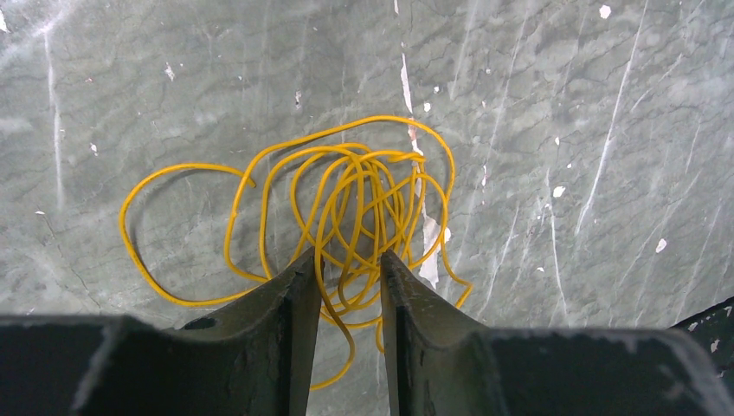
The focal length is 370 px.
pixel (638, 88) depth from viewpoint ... 0.21 m
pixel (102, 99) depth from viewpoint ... 0.13 m
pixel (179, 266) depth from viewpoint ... 0.15 m
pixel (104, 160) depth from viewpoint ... 0.13 m
